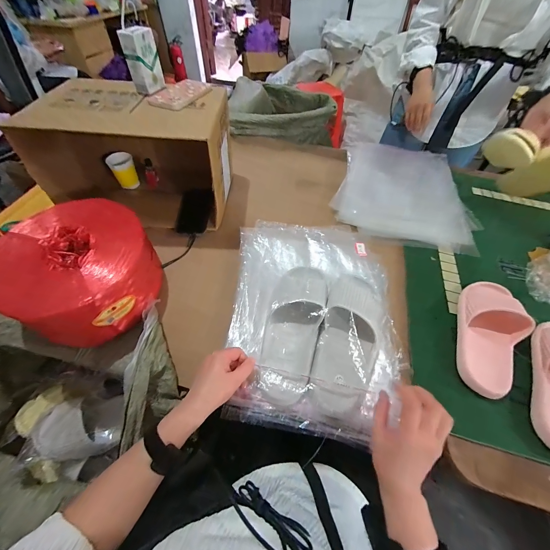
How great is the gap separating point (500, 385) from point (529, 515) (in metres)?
0.897

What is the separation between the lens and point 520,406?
1.424 feet

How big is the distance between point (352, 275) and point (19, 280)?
2.177 feet

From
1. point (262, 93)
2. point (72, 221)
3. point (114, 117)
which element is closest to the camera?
point (72, 221)

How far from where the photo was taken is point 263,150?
96.7 cm

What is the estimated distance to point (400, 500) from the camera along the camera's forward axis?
1.060 ft

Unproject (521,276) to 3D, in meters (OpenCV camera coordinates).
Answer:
(0.621, 0.003, 0.630)

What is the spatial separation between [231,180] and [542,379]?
0.881 meters

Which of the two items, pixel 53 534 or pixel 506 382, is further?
pixel 506 382

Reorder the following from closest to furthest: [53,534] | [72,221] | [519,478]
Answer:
[53,534] < [519,478] < [72,221]

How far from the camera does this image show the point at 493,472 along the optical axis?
0.379 metres

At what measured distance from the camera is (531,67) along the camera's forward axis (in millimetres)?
843

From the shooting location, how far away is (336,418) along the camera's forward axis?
419 mm

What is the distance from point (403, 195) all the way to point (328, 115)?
61.4 centimetres

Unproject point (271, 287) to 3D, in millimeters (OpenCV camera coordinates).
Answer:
(-8, 28, 535)

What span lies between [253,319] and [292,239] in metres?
0.247

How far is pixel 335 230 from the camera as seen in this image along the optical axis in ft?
2.242

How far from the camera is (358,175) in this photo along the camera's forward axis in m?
0.811

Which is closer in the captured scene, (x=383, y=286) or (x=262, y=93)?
(x=383, y=286)

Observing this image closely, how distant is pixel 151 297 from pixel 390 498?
1.681 ft

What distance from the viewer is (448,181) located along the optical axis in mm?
817

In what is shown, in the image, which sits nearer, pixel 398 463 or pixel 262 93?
pixel 398 463

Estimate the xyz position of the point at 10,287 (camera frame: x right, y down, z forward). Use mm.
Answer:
(-482, 24, 458)
